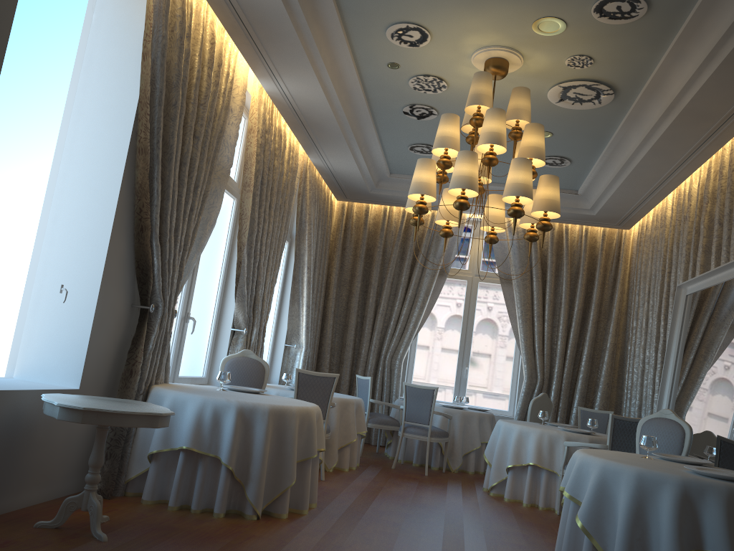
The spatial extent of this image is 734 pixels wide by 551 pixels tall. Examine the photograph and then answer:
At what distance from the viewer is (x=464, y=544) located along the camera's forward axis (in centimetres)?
483

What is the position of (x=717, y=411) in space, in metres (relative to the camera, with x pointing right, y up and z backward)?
(3.09, -1.20, -5.59)

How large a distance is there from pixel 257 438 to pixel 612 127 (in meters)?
5.32

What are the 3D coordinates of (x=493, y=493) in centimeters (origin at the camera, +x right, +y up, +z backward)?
(143, -247, -721)

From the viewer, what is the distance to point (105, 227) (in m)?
4.77

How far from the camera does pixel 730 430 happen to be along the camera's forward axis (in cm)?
528

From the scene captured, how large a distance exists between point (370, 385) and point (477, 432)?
1.62m

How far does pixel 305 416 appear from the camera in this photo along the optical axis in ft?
16.8

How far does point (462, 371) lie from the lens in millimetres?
10902

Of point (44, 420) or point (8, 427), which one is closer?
point (8, 427)

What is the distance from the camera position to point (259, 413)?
4806 mm

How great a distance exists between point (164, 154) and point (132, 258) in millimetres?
876

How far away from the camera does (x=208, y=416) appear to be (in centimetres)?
472

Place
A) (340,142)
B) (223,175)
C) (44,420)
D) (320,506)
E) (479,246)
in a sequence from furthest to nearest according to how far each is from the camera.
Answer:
(479,246)
(340,142)
(223,175)
(320,506)
(44,420)

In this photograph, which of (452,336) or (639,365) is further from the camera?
(452,336)

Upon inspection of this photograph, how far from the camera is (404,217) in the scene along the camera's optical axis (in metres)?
11.1

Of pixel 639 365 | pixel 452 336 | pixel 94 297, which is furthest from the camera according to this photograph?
pixel 452 336

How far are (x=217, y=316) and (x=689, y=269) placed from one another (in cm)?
560

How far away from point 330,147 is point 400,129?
98 centimetres

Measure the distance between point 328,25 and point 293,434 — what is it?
3.68 meters

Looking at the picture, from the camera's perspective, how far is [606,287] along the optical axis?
1058 centimetres

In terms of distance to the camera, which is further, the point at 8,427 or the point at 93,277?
the point at 93,277

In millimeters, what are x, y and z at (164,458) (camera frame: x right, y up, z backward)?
(-1522, -1376, -4777)
